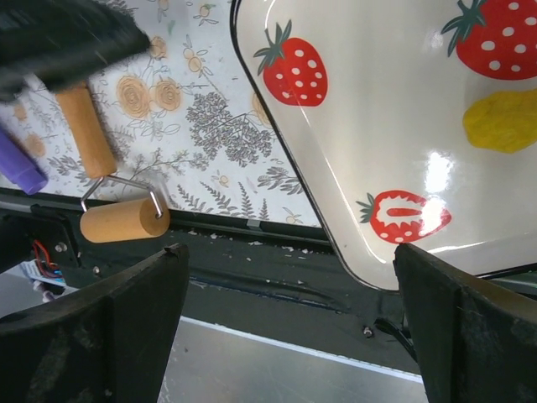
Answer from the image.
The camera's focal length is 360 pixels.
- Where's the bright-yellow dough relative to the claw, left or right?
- Right, I think.
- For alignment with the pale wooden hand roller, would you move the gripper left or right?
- Looks like left.
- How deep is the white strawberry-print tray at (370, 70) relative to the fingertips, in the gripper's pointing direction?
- About 15 cm.
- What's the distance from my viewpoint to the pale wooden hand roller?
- I'd estimate 35 cm.
